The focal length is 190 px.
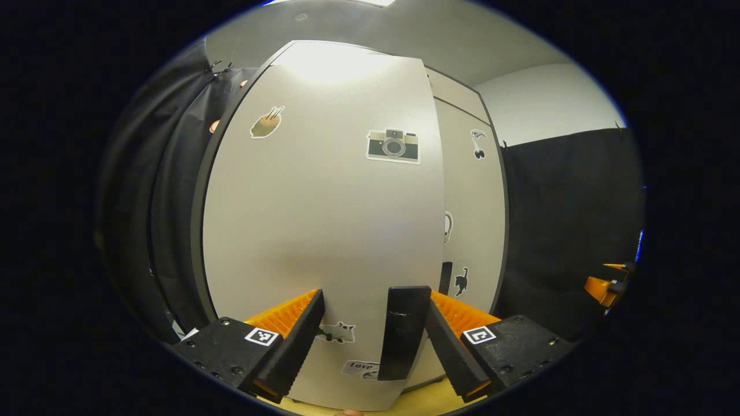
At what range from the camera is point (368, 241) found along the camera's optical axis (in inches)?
5.50

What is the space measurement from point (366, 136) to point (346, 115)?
0.03 m

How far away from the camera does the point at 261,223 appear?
0.13m

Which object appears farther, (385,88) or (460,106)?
(460,106)

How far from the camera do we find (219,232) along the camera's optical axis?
12.4cm

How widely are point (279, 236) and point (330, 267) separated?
49 millimetres

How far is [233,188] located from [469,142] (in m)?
0.40

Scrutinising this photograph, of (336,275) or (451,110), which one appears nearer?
(336,275)

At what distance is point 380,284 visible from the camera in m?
0.14

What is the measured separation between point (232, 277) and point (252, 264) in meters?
0.03

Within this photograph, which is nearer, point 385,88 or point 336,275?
point 336,275

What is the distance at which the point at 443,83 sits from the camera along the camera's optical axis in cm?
31.7

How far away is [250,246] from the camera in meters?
0.13

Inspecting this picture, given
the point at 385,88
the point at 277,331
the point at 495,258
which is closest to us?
the point at 277,331

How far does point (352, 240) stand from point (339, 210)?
0.094 feet

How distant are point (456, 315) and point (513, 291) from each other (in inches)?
27.45

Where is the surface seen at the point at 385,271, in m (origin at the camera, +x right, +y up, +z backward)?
(0.013, -0.054, -0.138)

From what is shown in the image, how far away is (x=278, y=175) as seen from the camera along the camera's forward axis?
0.457 ft

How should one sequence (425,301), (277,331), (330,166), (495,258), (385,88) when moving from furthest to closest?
(495,258), (385,88), (330,166), (425,301), (277,331)

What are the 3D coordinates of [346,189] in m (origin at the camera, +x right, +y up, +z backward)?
(-0.018, 0.019, -0.144)

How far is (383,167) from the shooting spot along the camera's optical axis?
0.15 m

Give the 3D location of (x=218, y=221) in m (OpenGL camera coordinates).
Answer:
(-0.135, -0.011, -0.125)

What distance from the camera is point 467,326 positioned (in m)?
0.08
